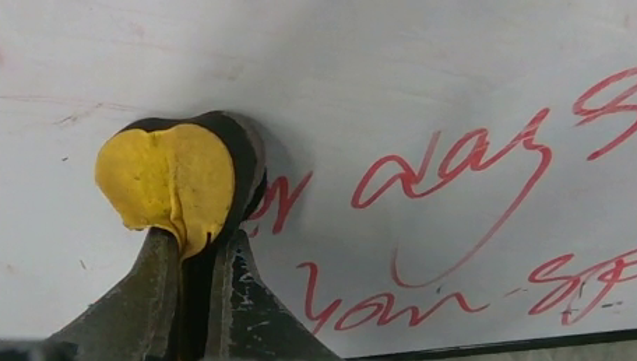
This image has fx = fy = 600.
**How far does the camera sit from point (52, 163) (cm)?**
14.6cm

**What's the distance from my viewpoint to point (44, 158) (cm)?**
14.5cm

**Is point (296, 93) more distant from the camera than 5.4cm?**
Yes

**Say how far point (296, 93) is from point (349, 142). Use cm.**
1.9cm

**What's the camera's distance to point (341, 353) (cm)?**
21.7cm

**What's the camera's distance to point (342, 353) (cm)?**
21.8cm

**Which is nearer in depth, point (349, 142) or point (491, 259)?**
Point (349, 142)

**Checking: how far is point (342, 353) from point (491, 259) (cm)?**
6.7cm

